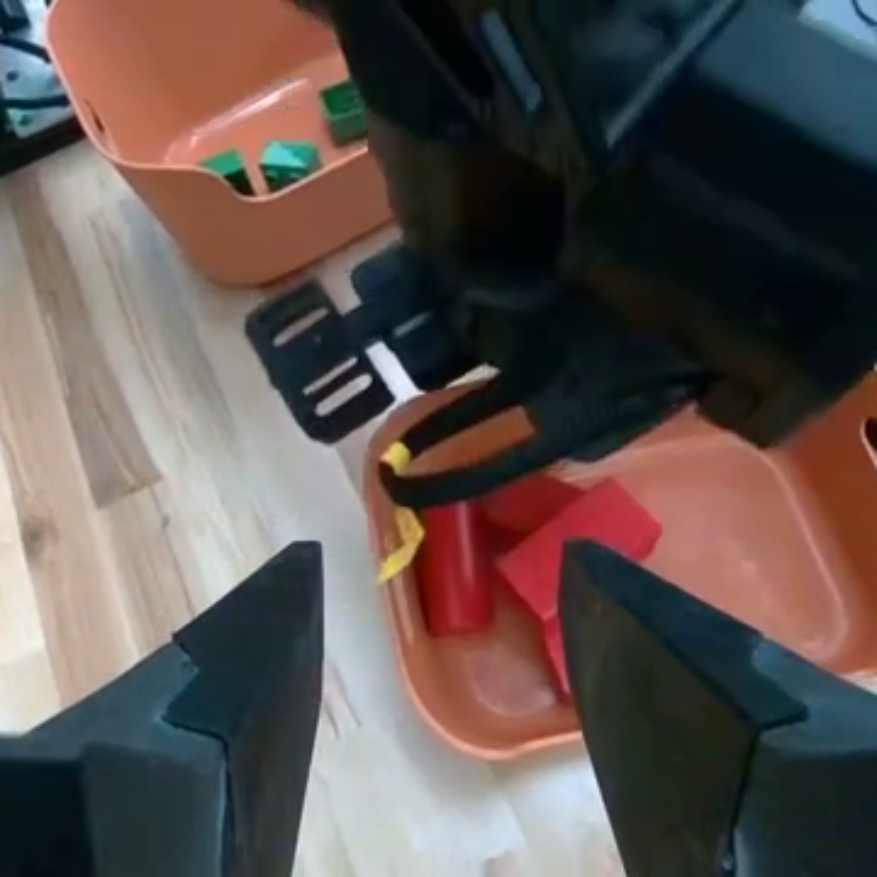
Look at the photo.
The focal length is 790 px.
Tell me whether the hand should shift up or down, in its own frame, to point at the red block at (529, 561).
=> Down.
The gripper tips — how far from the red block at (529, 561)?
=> 9.5 inches.
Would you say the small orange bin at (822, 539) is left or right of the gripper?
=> Right.
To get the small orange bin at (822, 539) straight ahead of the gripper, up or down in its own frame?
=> Down.
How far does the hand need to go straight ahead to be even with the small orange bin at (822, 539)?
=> 8.4 inches.
